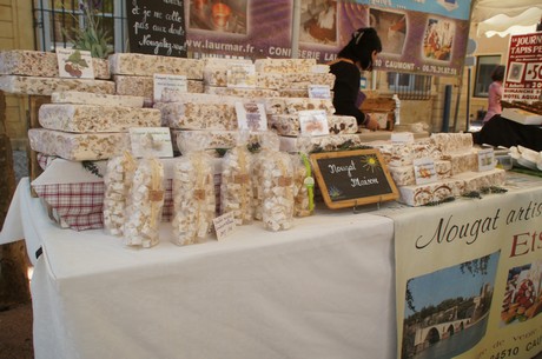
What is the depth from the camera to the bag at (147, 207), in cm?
101.3
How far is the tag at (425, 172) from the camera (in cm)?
150.0
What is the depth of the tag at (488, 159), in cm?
200.0
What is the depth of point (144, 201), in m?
0.983
